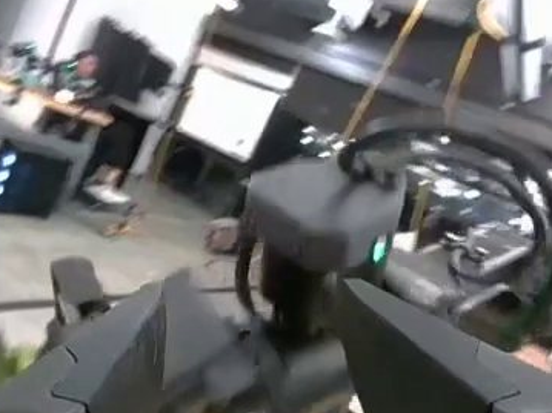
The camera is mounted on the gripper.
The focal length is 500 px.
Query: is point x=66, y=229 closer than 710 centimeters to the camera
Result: yep
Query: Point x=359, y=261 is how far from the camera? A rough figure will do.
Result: Roughly 21 centimeters.
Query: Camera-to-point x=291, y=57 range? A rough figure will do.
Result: Somewhere near 498 centimeters.
